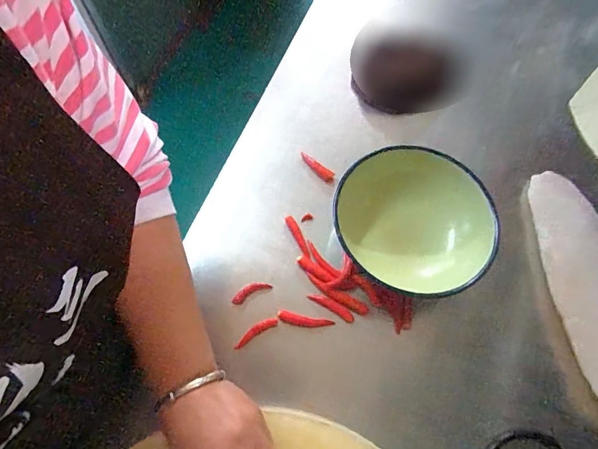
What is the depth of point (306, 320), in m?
0.447
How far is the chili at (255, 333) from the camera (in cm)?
44.5
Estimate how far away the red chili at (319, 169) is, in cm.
53.1
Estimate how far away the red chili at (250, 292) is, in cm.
46.4
